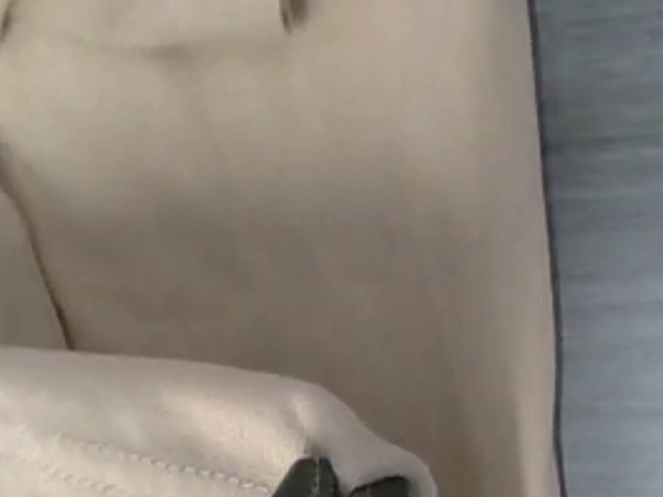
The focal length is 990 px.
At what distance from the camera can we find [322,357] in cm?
22.1

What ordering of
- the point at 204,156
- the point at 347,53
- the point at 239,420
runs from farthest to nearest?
the point at 204,156 → the point at 347,53 → the point at 239,420

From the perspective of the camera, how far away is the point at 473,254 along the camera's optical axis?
19.7cm

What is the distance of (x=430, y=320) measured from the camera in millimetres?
207

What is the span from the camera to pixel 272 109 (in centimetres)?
20.6

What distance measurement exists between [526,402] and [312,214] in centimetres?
6.0

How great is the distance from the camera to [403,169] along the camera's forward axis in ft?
0.648

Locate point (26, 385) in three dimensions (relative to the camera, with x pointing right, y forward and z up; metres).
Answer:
(-0.055, 0.176, -0.025)

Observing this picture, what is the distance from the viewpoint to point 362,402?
22.1 centimetres

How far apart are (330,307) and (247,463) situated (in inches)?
2.71

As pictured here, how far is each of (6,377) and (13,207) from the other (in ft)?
0.242

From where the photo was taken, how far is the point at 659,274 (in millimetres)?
189

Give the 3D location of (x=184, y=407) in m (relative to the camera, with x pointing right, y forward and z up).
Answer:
(-0.024, 0.158, -0.026)

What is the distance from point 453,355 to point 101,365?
0.075 meters

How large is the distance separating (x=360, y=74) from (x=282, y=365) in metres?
0.070

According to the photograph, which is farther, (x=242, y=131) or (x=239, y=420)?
(x=242, y=131)

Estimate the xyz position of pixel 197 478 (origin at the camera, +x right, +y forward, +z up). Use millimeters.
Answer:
(-22, 158, -37)

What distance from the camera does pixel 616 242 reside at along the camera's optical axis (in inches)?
7.51

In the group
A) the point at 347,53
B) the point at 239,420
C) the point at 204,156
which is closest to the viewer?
the point at 239,420

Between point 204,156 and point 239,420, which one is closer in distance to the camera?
point 239,420

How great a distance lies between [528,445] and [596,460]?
0.60 inches

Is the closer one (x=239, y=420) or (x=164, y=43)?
(x=239, y=420)

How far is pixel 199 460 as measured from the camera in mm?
157
